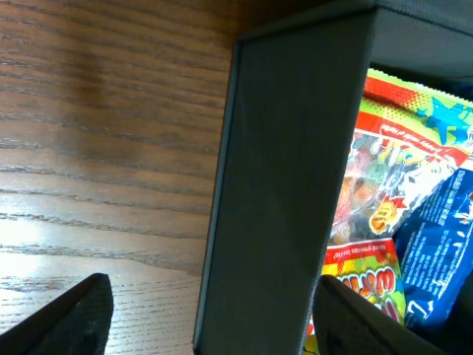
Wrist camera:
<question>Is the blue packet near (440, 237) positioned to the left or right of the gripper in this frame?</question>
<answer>right</answer>
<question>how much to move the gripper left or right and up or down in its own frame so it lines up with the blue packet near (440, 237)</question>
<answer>144mm right / 49mm down</answer>
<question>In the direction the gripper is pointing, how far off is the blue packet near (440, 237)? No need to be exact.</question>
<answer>around 91mm</answer>
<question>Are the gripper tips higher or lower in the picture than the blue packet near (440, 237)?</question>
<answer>lower</answer>
